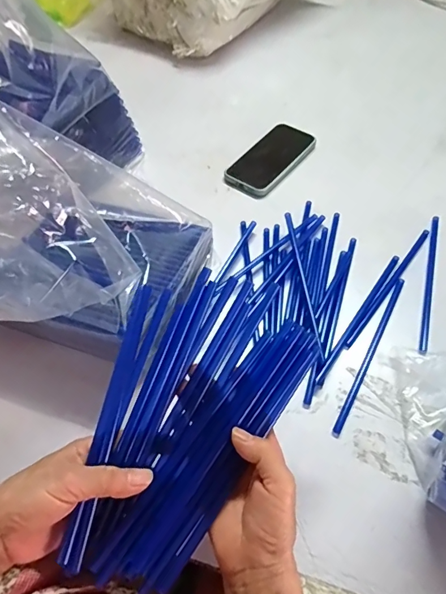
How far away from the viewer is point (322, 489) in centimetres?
41.9

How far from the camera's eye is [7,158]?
13.64 inches

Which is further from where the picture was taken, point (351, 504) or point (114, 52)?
point (114, 52)

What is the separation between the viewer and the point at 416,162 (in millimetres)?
676

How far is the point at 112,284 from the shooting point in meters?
0.417

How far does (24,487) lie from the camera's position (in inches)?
11.59

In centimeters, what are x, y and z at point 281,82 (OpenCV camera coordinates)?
(11.0, -40.3, 80.4)

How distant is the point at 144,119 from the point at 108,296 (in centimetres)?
45.5

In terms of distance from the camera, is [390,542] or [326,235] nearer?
[390,542]

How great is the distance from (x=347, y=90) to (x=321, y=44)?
0.459 ft

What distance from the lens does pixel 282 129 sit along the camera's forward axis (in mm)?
708

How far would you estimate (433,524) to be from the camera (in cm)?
39.3

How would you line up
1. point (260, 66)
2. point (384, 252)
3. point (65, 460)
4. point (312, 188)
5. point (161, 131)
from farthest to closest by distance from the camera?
point (260, 66), point (161, 131), point (312, 188), point (384, 252), point (65, 460)

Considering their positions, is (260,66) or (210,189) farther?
(260,66)

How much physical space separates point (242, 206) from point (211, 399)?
1.180ft

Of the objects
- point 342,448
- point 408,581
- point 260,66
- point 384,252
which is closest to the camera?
point 408,581

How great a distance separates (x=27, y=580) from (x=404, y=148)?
30.55 inches

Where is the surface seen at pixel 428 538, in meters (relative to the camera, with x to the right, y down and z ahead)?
(0.186, 0.218, 0.388)

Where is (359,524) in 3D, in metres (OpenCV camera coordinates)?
(0.127, 0.213, 0.400)

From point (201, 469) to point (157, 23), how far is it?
896mm

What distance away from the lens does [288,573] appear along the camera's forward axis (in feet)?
0.984

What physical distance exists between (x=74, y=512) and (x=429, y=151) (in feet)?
2.287

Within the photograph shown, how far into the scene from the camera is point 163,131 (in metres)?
0.744
